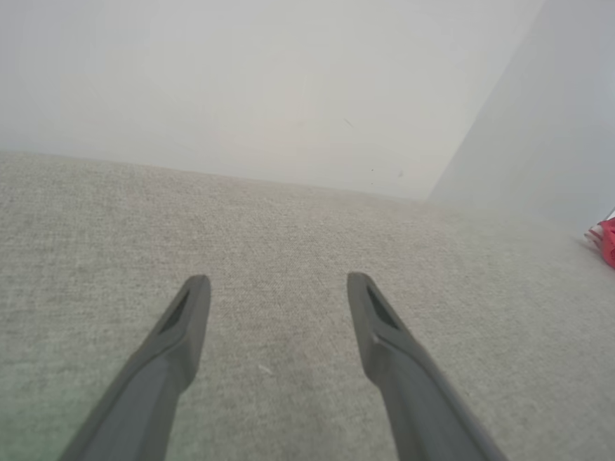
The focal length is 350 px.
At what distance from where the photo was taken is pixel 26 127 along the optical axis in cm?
32.1

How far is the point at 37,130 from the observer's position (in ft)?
1.077

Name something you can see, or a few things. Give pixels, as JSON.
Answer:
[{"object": "white wall", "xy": [186, 69]}]

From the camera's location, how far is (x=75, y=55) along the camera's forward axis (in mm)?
308

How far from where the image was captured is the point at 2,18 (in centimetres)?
26.4

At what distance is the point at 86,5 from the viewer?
0.290 m

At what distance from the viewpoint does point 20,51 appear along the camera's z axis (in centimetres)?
28.4

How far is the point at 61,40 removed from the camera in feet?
0.971
